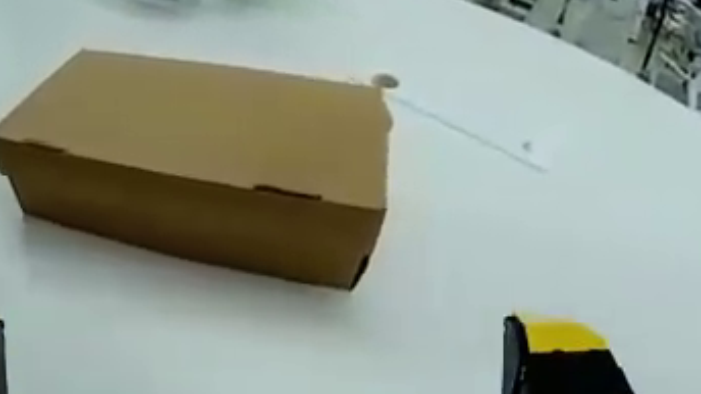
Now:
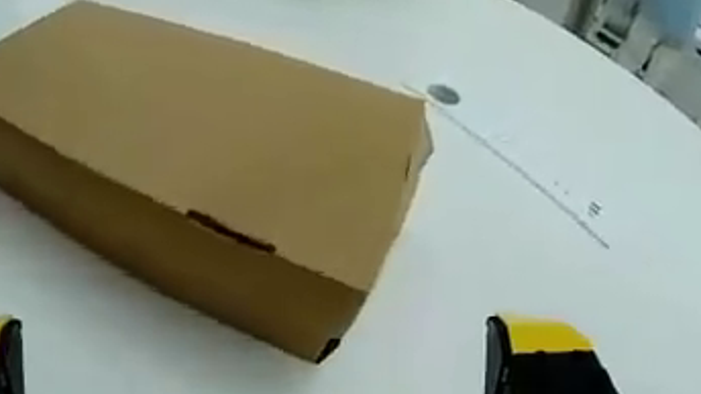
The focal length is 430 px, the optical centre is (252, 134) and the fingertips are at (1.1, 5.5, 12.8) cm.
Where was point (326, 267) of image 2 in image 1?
[353, 200]
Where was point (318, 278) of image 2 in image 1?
[351, 210]
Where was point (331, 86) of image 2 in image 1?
[298, 86]
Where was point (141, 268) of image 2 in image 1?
[192, 251]
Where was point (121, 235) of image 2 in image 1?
[173, 227]
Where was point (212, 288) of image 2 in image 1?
[265, 246]
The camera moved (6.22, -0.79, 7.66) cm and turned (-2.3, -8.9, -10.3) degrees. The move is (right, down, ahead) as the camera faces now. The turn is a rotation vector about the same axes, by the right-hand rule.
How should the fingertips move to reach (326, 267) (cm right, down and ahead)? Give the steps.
Same point in image 1: (353, 200)
Lens distortion: small
Corrected for the turn = (353, 200) rotated by (2.3, 8.9, 10.3) degrees = (413, 209)
Disparity in x = 413 - 326 = 87 px
Pixels from centre = 413 - 252 = 161 px
Depth = (focal length * move right - pixels from centre * move ahead) / disparity = (430 * 6.22 - 161 * 7.66) / 87 = (2674.6 - 1233.26) / 87 = 1441.34 / 87 = 16.6 cm
Right of the camera: about 3.0 cm
Down from the camera: about 5.3 cm
Offset = (right, down, depth) - fingertips = (3.0, 5.3, 16.6) - (1.1, 5.5, 12.8) = (1.9, -0.2, 3.8) cm
If I closed now, would that point be between the fingertips? no
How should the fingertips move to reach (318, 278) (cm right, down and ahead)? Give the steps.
Same point in image 1: (351, 210)
Lens distortion: small
Corrected for the turn = (351, 210) rotated by (2.3, 8.9, 10.3) degrees = (409, 219)
Disparity in x = 409 - 318 = 91 px
Pixels from centre = 409 - 252 = 157 px
Depth = (focal length * move right - pixels from centre * move ahead) / disparity = (430 * 6.22 - 157 * 7.66) / 91 = (2674.6 - 1202.62) / 91 = 1471.98 / 91 = 16.2 cm
Right of the camera: about 2.6 cm
Down from the camera: about 5.7 cm
Offset = (right, down, depth) - fingertips = (2.6, 5.7, 16.2) - (1.1, 5.5, 12.8) = (1.5, 0.2, 3.4) cm
If I closed now, would that point be between the fingertips? no
